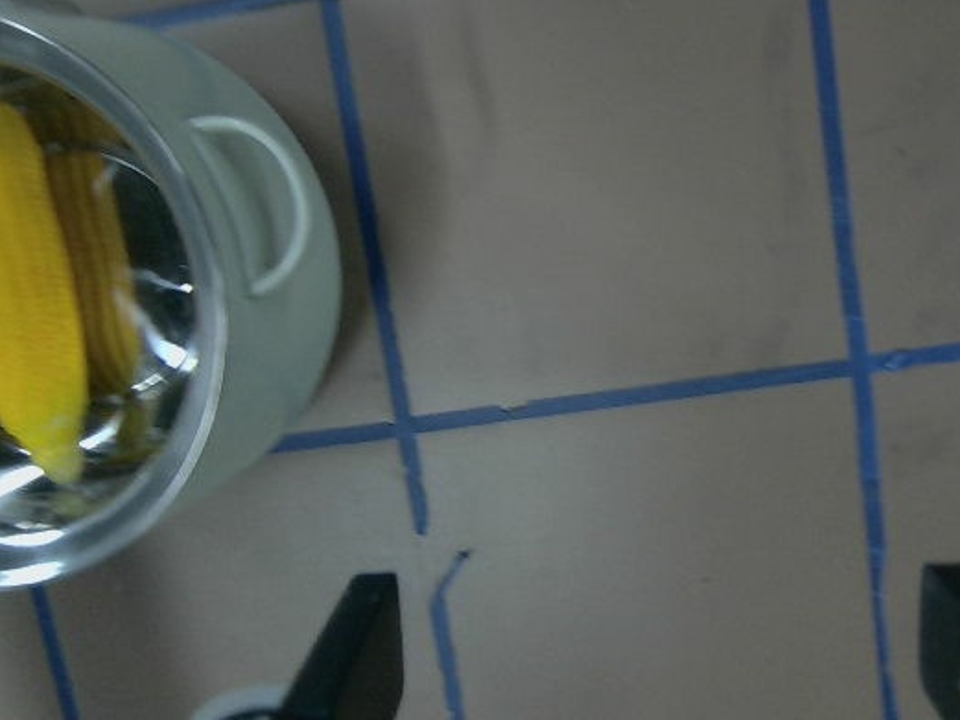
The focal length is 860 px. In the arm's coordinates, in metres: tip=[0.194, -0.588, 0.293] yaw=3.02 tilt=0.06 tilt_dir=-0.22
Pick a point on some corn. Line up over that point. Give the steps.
Corn: at (35, 297)
Where the gripper would land: (653, 335)
Error right in the image: about -0.277 m
Error up in the image: about 0.034 m
Image right, in the arm's axes = (cos(yaw), sin(yaw)) = (cos(3.02), sin(3.02)) = (-0.993, 0.121)
Image up, in the arm's axes = (-sin(yaw), cos(yaw)) = (-0.121, -0.993)
Move = error right * image right + error up * image up = -0.277 * (-0.993, 0.121) + 0.034 * (-0.121, -0.993) = (0.271, -0.067) m
Target = tip + move = (0.194, -0.588) + (0.271, -0.067) = (0.465, -0.655) m
Distance to move = sqrt(0.271^2 + (-0.067)^2) = 0.279 m
Lined up to begin with (within 0.02 m)? 0.279 >= 0.02, so no
